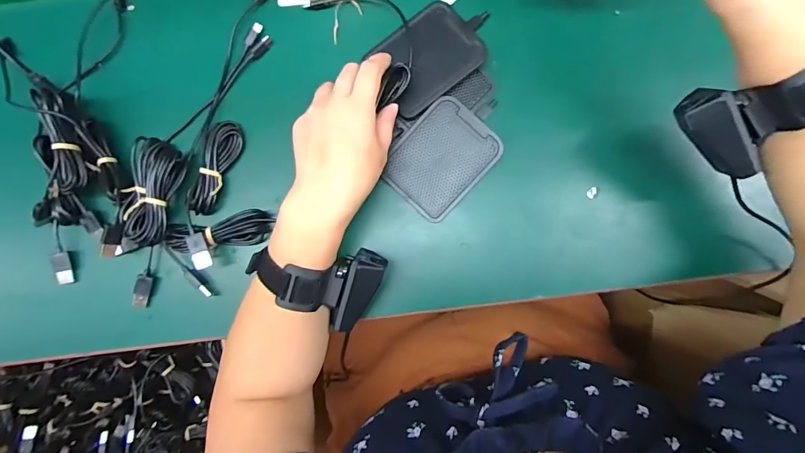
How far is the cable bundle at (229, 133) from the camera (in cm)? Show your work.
Edge pixels: (248, 47), (204, 214)
True size ~ 16.4 cm
Apparent size = sqrt((248 - 204)**2 + (214 - 47)**2) = 173 px
Focal length ~ 410 px
Distance from the camera = focal length * true size / apparent size = 410 * 16.4 / 173 = 38.9 cm
